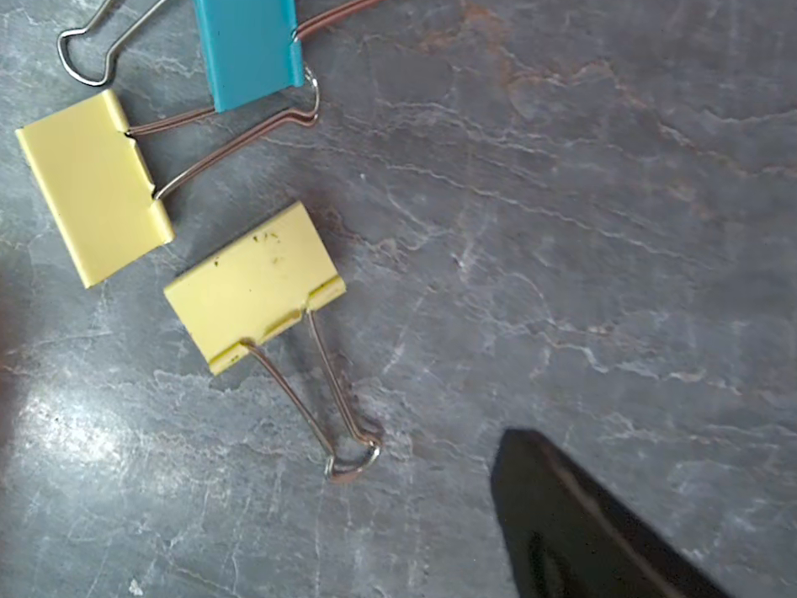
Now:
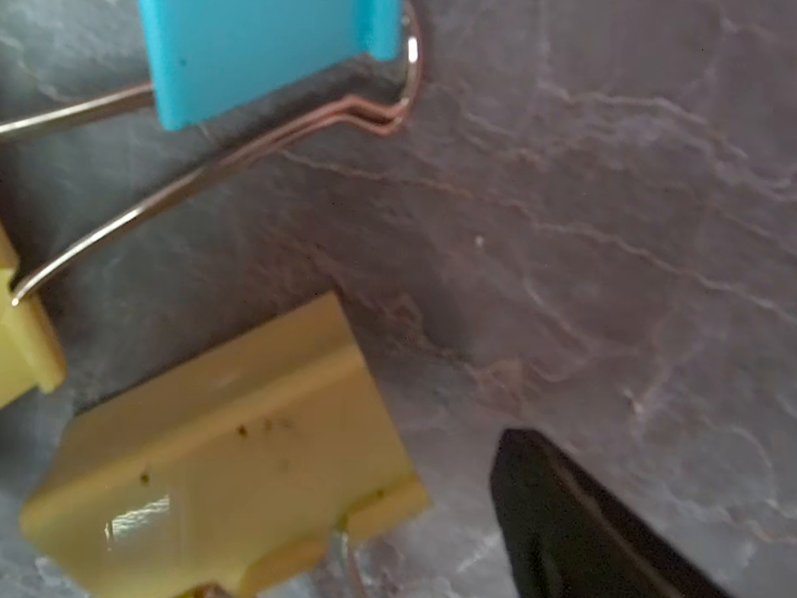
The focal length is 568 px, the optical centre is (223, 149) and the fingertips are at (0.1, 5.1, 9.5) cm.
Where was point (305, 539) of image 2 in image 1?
[292, 314]
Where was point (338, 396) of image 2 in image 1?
[298, 230]
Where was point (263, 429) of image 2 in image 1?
[264, 238]
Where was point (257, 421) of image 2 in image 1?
[261, 234]
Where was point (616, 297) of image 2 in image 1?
[435, 202]
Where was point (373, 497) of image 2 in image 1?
[320, 287]
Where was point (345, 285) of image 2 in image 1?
[301, 200]
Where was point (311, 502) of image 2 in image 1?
[292, 287]
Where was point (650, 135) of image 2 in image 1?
[432, 120]
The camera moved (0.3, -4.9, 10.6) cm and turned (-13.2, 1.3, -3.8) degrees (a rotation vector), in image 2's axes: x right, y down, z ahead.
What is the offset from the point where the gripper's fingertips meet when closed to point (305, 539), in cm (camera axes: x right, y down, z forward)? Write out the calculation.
Match in image 1: (292, 314)
Lens distortion: small
Corrected for the turn = (292, 314) rotated by (13.2, -1.3, 3.8) degrees = (270, 182)
Disparity in y = 182 − 539 = -357 px
Pixels from centre = 182 − 149 = 33 px
Depth = (focal length × move down − pixels from centre × move ahead) ÷ disparity = (568 × (-4.9) − 33 × 10.6) ÷ (-357) = (-2783.2 − 349.8) ÷ (-357) = -3133 ÷ (-357) = 8.8 cm
Right of the camera ≈ 1.3 cm
Down from the camera ≈ 5.6 cm
Offset = (right, down, depth) − fingertips = (1.3, 5.6, 8.8) − (0.1, 5.1, 9.5) = (1.2, 0.5, -0.7) cm
If I closed now, would that point be between the fingertips? yes
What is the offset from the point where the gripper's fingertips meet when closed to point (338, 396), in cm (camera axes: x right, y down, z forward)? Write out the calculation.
Match in image 1: (298, 230)
Lens distortion: small
Corrected for the turn = (298, 230) rotated by (13.2, -1.3, 3.8) degrees = (283, 103)
Disparity in y = 103 − 396 = -293 px
Pixels from centre = 103 − 149 = -46 px
Depth = (focal length × move down − pixels from centre × move ahead) ÷ disparity = (568 × (-4.9) − (-46) × 10.6) ÷ (-293) = (-2783.2 − (-487.6)) ÷ (-293) = -2295.6 ÷ (-293) = 7.8 cm
Right of the camera ≈ 1.6 cm
Down from the camera ≈ 3.2 cm
Offset = (right, down, depth) − fingertips = (1.6, 3.2, 7.8) − (0.1, 5.1, 9.5) = (1.5, -1.9, -1.7) cm
If I closed now, would that point be between the fingertips? no
